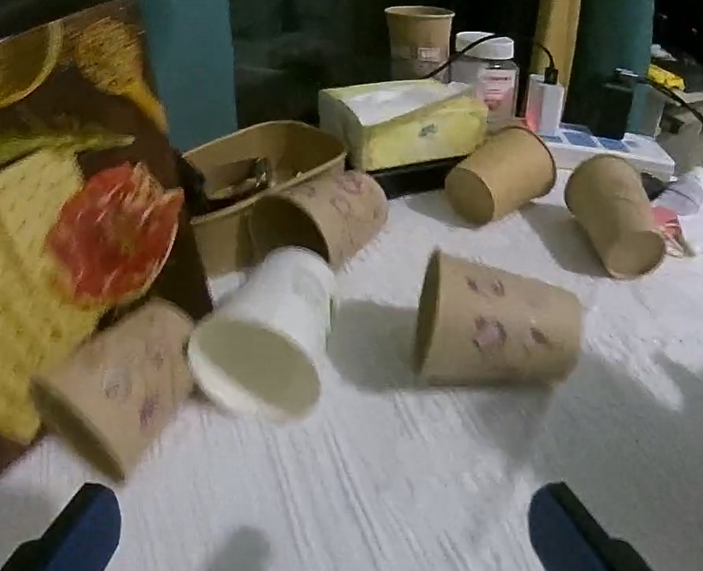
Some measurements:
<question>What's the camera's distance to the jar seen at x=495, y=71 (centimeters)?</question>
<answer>49.3</answer>
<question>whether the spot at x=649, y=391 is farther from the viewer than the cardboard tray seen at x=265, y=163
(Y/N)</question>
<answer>N</answer>
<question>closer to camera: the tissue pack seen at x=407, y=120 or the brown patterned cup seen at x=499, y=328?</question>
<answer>brown patterned cup</answer>
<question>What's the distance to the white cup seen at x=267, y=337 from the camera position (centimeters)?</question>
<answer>23.5</answer>
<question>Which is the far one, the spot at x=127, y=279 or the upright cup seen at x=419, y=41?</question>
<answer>upright cup seen at x=419, y=41</answer>
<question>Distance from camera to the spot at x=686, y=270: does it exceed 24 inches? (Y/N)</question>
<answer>N</answer>
